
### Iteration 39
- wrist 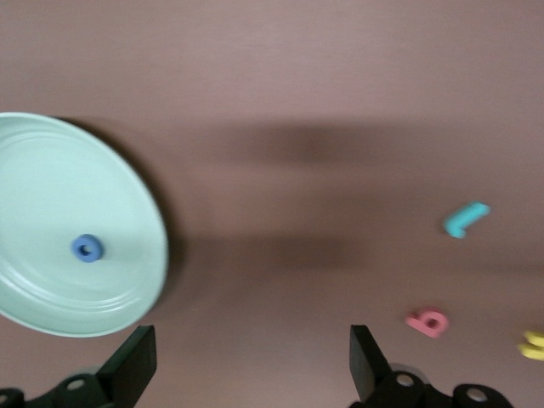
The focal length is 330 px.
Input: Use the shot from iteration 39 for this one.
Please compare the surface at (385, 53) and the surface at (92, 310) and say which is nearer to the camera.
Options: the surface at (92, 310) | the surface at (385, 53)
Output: the surface at (385, 53)
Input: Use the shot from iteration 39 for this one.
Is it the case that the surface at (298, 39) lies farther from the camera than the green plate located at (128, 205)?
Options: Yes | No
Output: No

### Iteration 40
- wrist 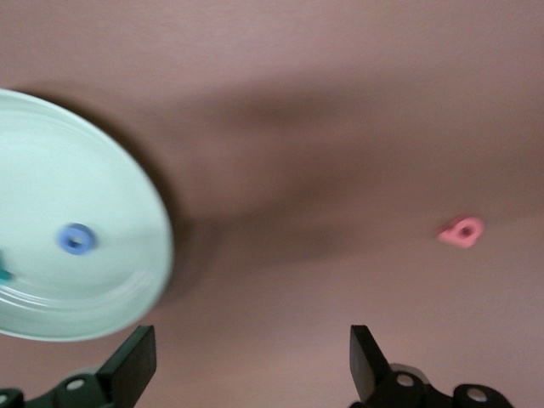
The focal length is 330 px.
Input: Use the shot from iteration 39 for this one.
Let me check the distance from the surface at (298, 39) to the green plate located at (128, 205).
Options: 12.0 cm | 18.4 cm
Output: 18.4 cm
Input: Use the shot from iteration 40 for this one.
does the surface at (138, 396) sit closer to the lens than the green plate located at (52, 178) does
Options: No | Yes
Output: Yes
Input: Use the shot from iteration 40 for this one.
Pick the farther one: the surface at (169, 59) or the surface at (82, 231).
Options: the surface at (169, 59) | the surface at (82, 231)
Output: the surface at (82, 231)
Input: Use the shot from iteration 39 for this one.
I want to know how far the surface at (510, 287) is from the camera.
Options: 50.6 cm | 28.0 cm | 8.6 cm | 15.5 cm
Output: 28.0 cm
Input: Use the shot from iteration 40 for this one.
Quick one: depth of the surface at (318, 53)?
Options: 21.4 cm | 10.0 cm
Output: 21.4 cm
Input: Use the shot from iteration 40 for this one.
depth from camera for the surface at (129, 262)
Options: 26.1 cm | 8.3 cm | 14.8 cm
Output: 26.1 cm
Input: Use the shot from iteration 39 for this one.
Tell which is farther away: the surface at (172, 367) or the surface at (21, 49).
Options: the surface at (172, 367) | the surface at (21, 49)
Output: the surface at (172, 367)
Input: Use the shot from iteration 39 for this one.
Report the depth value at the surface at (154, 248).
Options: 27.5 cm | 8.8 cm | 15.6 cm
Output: 27.5 cm
